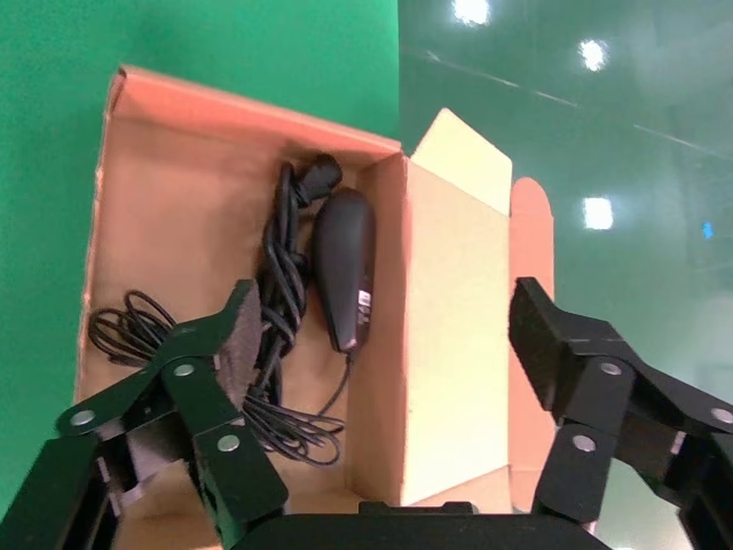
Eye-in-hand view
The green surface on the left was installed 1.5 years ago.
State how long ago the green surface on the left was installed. The green surface on the left was installed 1.5 years ago.
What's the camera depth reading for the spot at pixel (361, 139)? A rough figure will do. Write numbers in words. three hundred twelve millimetres
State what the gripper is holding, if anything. The gripper is open and doesn't appear to be holding anything.
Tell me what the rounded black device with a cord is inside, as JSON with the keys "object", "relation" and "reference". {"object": "rounded black device with a cord", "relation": "in", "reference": "open cardboard box"}
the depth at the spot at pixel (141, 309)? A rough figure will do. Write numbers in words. two hundred seventy-two millimetres
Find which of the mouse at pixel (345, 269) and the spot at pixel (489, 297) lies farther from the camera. the spot at pixel (489, 297)
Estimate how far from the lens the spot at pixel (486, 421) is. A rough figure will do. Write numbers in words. four hundred nine millimetres
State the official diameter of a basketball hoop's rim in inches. The rim of a basketball hoop is 18 inches in diameter.
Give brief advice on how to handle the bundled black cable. Lift gently; don't yank or kink it.
